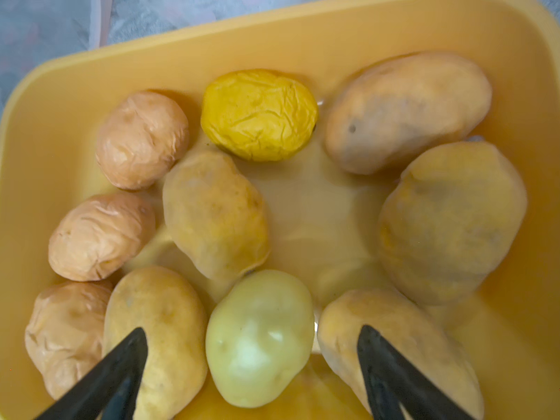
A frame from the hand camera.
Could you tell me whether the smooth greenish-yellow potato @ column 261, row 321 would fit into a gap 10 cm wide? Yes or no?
yes
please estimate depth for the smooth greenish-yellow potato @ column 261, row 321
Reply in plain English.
The estimated depth of the smooth greenish-yellow potato @ column 261, row 321 from the camera is 14.1 cm.
